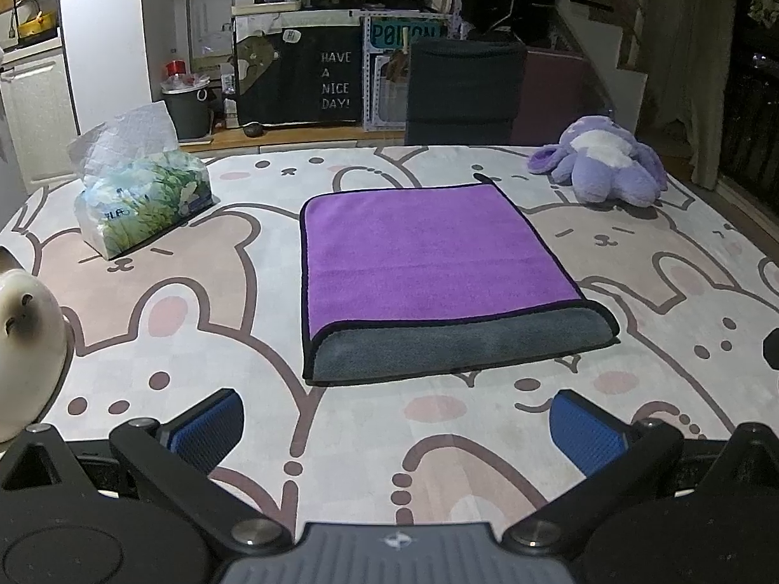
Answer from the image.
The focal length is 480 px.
Query: Of the statements the grey underside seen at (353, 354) is nearer or the purple plush toy is nearer, regarding closeness to the lens, which one is an error?
A. the purple plush toy is nearer B. the grey underside is nearer
Result: A.
Query: Seen by the camera, which item is not farther right, the grey underside or the purple plush toy?
A. the purple plush toy B. the grey underside
Result: B.
Query: With depth measured from the camera, does `depth(the purple plush toy) < depth(the grey underside)` hold?
A. yes B. no
Result: B.
Query: In standard image coordinates, is the x value of the purple plush toy less than half the image width?
A. yes B. no
Result: B.
